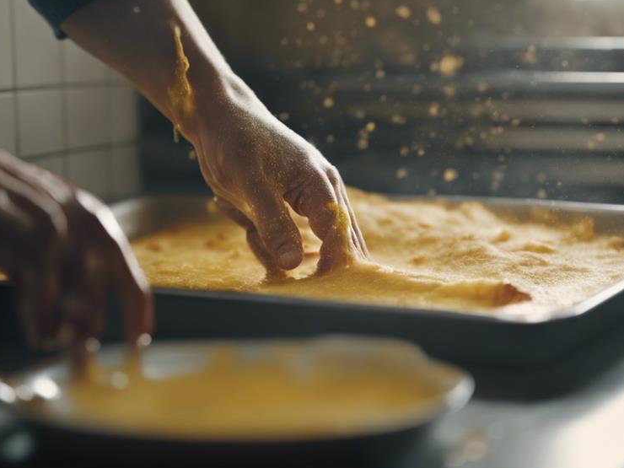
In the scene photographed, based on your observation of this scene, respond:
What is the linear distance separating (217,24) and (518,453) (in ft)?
4.94

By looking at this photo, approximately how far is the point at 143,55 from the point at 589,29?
46.0 inches

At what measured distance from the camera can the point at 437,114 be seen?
1789mm

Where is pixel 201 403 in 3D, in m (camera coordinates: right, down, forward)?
(-0.07, 0.10, 0.59)

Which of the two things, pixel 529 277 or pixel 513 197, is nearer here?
pixel 529 277

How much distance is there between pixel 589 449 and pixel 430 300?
268 millimetres

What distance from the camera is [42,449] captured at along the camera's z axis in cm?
56

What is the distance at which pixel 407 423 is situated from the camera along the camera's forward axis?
524 millimetres

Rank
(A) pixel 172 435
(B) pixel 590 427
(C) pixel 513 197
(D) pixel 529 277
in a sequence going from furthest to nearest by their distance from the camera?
(C) pixel 513 197
(D) pixel 529 277
(B) pixel 590 427
(A) pixel 172 435

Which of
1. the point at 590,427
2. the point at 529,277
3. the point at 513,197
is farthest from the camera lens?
the point at 513,197

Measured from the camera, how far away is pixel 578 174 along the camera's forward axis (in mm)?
1653

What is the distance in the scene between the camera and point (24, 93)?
160cm

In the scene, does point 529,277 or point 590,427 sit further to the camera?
point 529,277

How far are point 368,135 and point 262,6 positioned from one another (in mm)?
357

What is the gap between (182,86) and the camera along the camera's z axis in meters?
1.12

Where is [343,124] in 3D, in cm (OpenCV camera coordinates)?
(6, -21, 185)

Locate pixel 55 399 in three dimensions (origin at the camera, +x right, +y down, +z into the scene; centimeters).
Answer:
(-15, 10, 59)

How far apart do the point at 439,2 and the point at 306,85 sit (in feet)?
1.01

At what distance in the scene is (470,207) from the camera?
1402mm

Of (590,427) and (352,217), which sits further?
(352,217)

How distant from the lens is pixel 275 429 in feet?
1.77

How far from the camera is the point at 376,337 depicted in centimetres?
75

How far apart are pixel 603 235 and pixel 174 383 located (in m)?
0.82
